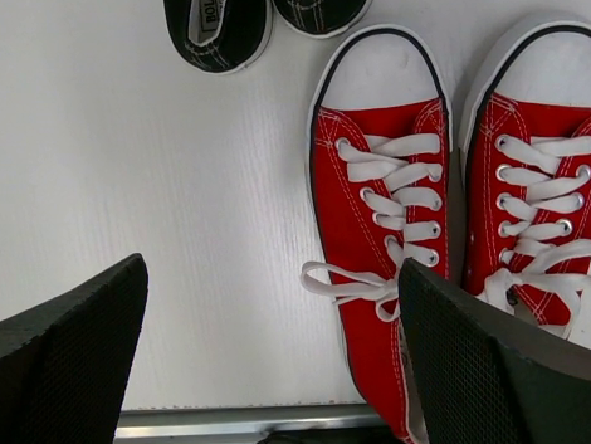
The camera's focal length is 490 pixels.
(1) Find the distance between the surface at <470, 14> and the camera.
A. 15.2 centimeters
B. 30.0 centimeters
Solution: B.
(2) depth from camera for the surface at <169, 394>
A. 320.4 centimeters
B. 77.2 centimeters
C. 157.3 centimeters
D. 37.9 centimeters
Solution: D.
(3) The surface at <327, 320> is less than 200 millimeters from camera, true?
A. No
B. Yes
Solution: A.
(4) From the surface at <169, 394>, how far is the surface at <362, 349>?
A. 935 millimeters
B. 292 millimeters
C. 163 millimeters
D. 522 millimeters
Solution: C.
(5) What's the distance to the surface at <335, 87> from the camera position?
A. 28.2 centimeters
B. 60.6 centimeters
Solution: A.
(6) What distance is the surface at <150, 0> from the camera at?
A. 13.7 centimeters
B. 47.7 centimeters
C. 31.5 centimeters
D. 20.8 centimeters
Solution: C.
